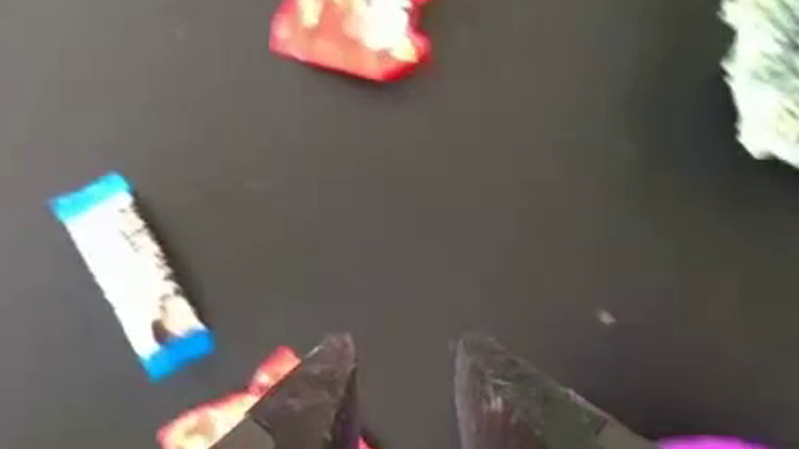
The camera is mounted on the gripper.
<question>Which way in the image should the red pack seen at (342, 27) be dragged so it ends up nearer the larger red packet seen at (191, 433), right or left?
(A) right (B) left</question>
<answer>(B)</answer>
<question>Counting sideways only, which of the red pack seen at (342, 27) or the larger red packet seen at (191, 433) sits farther from the right side of the frame?
(A) the larger red packet (B) the red pack</question>
<answer>(A)</answer>
